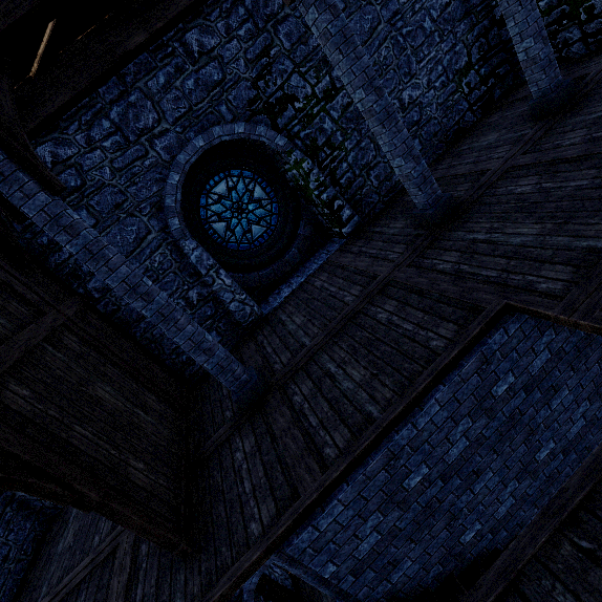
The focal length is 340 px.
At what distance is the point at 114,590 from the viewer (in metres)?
4.54

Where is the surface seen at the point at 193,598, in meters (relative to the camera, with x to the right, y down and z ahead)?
(-1.16, 3.21, 3.67)

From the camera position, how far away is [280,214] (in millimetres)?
9070

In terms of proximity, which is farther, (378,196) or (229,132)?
(378,196)

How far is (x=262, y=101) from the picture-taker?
23.7ft

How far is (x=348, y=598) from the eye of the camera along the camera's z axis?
4504mm

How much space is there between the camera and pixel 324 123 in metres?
7.73

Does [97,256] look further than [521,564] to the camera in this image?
Yes

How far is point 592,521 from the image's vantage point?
210 centimetres

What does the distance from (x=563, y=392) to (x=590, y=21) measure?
26.7 feet

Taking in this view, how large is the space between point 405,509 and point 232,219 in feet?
23.7

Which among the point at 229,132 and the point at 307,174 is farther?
the point at 307,174

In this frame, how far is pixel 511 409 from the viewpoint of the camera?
4114 mm

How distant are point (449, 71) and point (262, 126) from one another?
515 centimetres

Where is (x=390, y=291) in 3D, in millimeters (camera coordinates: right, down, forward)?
(1503, -167, 5567)

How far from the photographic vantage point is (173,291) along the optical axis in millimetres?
7554

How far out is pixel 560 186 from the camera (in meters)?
4.69

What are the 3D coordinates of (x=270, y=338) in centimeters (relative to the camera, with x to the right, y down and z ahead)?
(-66, 80, 726)

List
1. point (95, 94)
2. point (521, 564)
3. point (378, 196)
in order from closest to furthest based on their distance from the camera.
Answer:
1. point (521, 564)
2. point (95, 94)
3. point (378, 196)

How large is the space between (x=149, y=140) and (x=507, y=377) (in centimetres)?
742

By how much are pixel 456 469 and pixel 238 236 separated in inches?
276

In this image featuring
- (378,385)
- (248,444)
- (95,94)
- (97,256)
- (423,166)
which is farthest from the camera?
(95,94)

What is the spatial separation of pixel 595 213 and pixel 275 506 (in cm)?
509
